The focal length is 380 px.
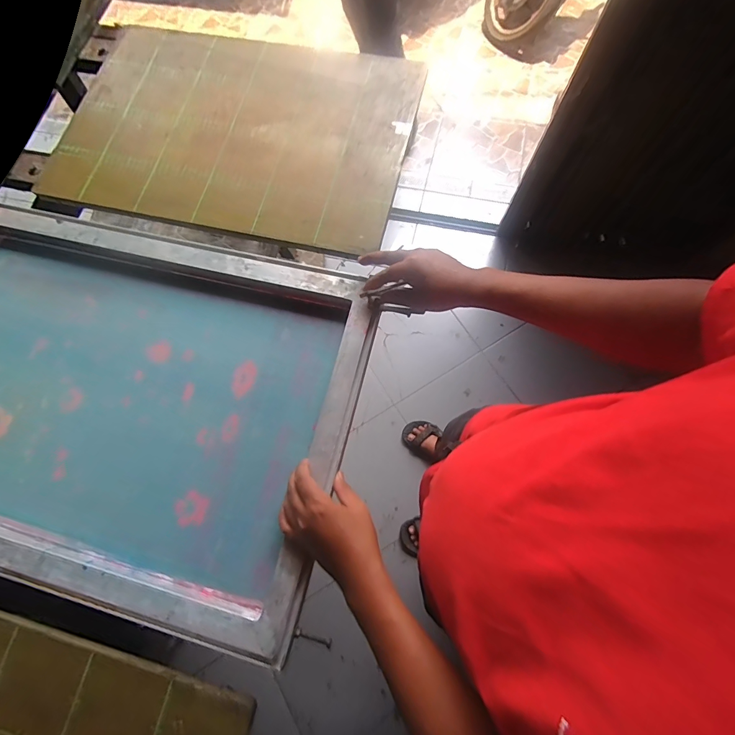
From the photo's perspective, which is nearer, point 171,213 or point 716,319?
point 716,319

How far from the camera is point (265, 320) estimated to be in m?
0.544

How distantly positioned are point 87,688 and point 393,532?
0.966 meters

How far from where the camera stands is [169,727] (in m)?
0.417

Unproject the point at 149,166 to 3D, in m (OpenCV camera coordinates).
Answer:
(-0.363, -0.335, 0.632)

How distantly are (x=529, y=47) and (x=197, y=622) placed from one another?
2.847 meters

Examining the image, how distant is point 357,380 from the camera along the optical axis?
49.6cm

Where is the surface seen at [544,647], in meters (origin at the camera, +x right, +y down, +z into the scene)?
(0.104, 0.165, 0.223)

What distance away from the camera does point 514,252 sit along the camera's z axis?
1.627 m

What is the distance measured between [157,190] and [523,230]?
54.94 inches

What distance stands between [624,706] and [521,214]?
63.45 inches

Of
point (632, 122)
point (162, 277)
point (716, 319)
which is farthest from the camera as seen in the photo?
point (632, 122)

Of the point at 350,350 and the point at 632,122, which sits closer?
the point at 350,350

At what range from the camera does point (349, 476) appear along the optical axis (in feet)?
4.376

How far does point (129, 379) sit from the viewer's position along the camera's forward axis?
0.526 m

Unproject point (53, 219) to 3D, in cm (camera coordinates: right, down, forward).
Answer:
(-48.3, -22.8, 58.3)

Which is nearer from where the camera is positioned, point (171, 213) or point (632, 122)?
point (171, 213)

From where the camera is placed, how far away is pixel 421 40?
210.3 centimetres

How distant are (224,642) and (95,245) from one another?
56.5 cm

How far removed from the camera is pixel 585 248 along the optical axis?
5.447 ft

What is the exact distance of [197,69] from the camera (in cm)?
66.9

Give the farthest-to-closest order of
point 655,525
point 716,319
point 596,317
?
point 596,317 > point 716,319 > point 655,525

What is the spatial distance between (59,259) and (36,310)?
0.280 feet
